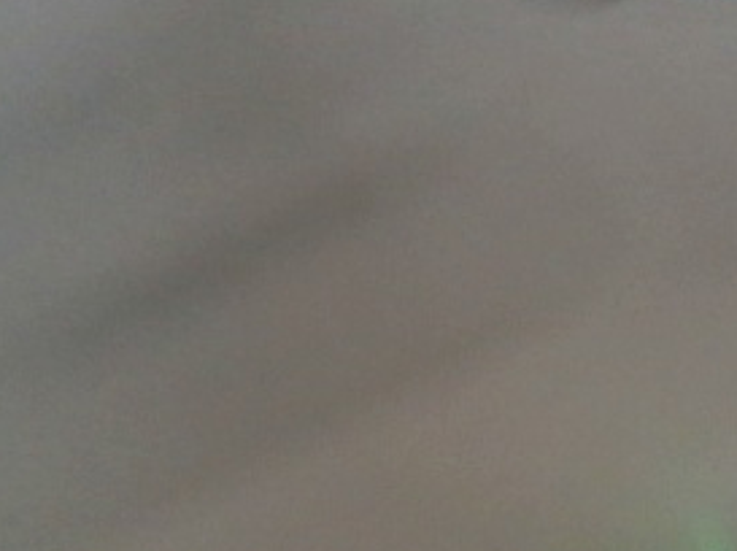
> What's the depth to the surface at <589, 476>?
[1] 2211 millimetres
[2] 4161 millimetres
[3] 624 millimetres
[4] 1175 millimetres
3
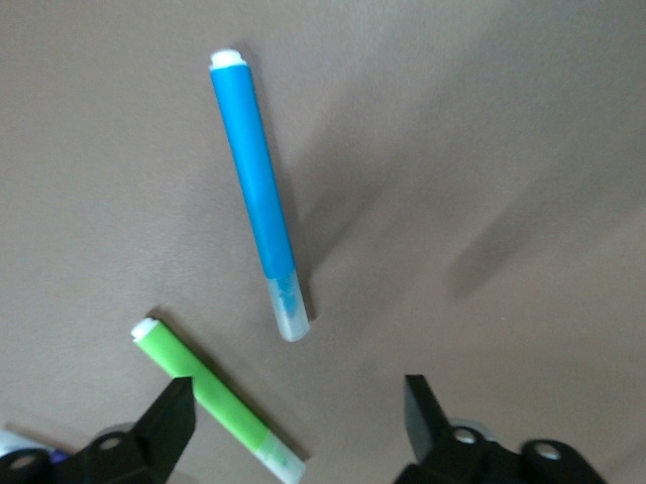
> What's the depth to the surface at <228, 220>?
[1] 28 millimetres
[2] 53 millimetres
[3] 188 millimetres
[4] 100 millimetres
3
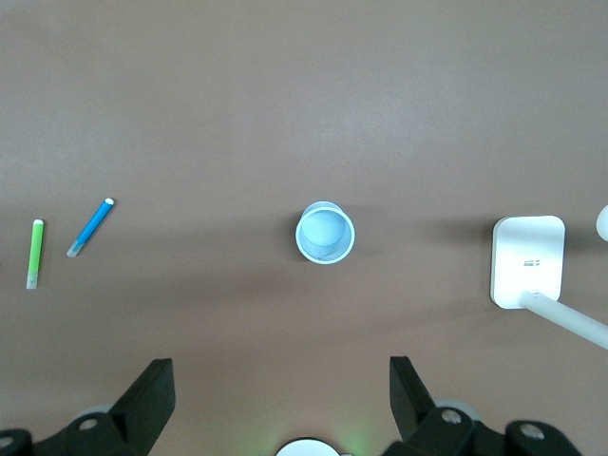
> What's the depth to the surface at <277, 436>?
[1] 510 millimetres
[2] 353 millimetres
[3] 735 millimetres
[4] 1059 millimetres
3
